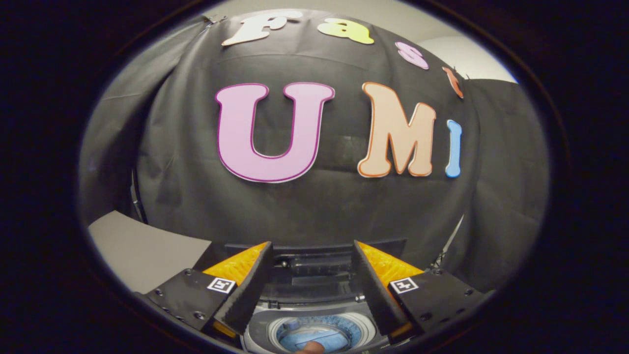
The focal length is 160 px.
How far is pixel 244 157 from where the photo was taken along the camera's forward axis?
1.290ft

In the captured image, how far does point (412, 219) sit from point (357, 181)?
0.300 meters

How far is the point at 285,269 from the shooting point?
25.0cm

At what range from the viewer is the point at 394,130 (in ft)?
1.336

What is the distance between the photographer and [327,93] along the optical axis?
0.361 metres

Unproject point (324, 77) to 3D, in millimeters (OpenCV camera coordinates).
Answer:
(16, -335, 352)

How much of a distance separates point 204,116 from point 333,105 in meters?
0.373

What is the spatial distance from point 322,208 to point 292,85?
0.405 metres

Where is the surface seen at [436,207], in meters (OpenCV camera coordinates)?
(0.487, 0.113, 0.532)

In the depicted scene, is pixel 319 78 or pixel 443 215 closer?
pixel 319 78

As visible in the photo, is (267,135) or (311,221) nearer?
(267,135)

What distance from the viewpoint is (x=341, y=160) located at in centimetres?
42.4

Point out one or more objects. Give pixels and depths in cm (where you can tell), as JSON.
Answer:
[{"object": "dark lid", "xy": [314, 271], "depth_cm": 24.8}, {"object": "thin pale pole", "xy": [456, 231]}, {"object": "small grey washing machine", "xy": [314, 310]}, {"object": "black cloth wall", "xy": [314, 211], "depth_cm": 45.9}]

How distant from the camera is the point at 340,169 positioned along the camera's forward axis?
17.05 inches

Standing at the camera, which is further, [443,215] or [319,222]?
[443,215]

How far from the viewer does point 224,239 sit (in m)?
0.440

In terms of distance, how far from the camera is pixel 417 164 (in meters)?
0.458

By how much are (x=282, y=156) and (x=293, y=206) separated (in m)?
0.161
